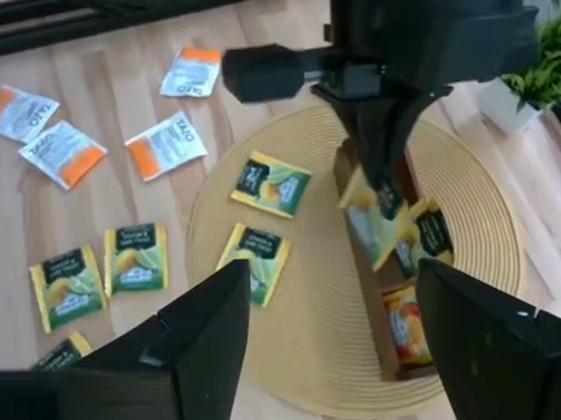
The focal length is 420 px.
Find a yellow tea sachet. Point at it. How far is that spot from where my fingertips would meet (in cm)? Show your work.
Where the fingertips would meet: at (343, 281), depth ≈ 10.9 cm
Yellow tea sachet: at (136, 244), depth ≈ 45.9 cm
Ahead = object depth − fingertip depth = 45.9 − 10.9 = 35.0 cm
Right of the fingertips ≈ -19.1 cm
Down from the fingertips ≈ 2.0 cm
Total distance = √(ahead² + right² + down²) = √(35.0² + (-19.1)² + 2.0²) = 39.9 cm
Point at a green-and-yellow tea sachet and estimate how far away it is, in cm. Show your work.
Position in the image: (254, 245)
Edges: (223, 252), (279, 274)
Size in pixels = √((279 − 223)² + (274 − 252)²) = 60 px
Real size ≈ 6.5 cm
Distance from the camera = focal length × real size ÷ size in pixels = 420 × 6.5 ÷ 60 = 45.5 cm
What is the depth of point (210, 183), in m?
0.492
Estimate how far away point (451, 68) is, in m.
0.185
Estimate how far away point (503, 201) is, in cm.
49.4
